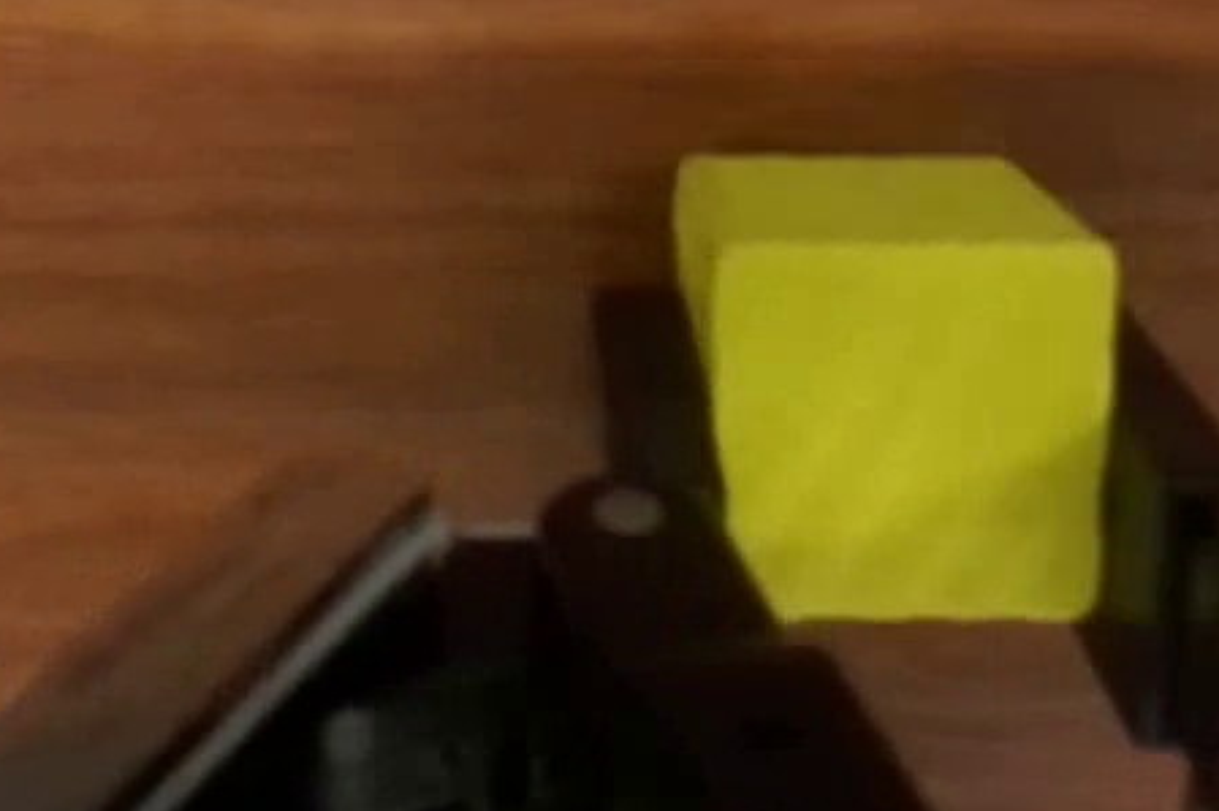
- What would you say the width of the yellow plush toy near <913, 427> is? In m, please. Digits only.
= 0.029
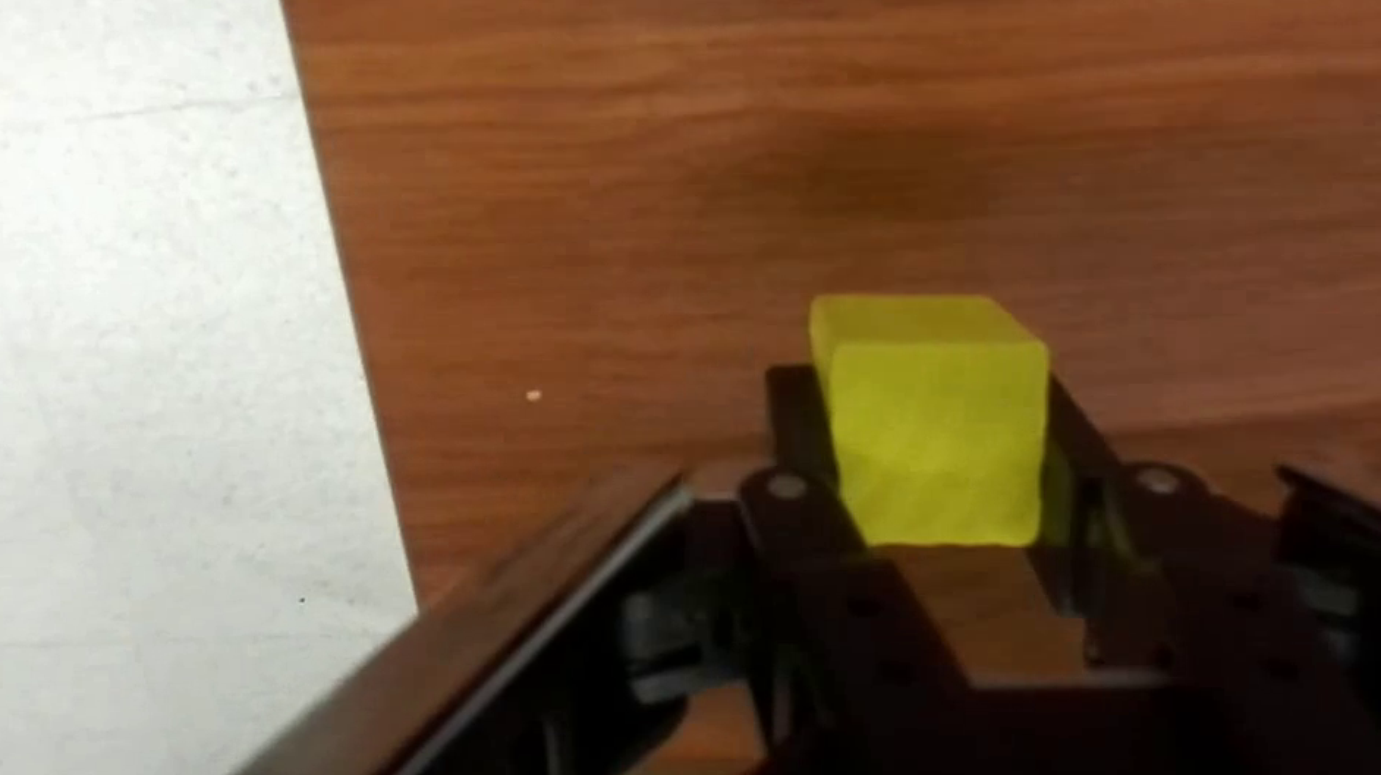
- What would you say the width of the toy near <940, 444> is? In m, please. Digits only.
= 0.029
